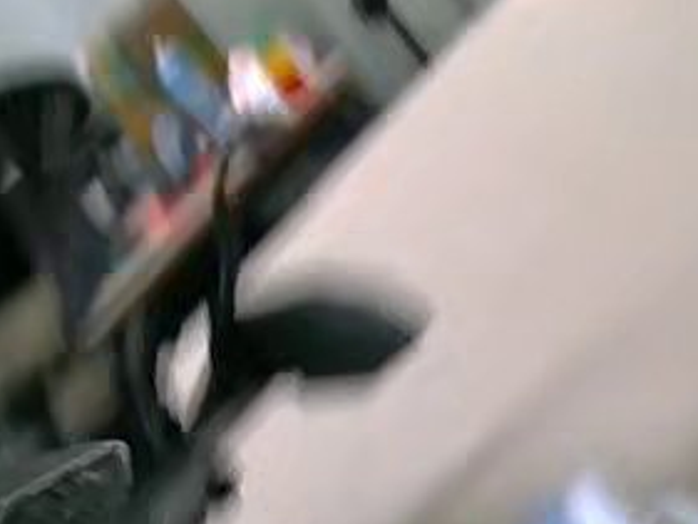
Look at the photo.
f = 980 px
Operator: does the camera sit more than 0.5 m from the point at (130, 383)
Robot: No.
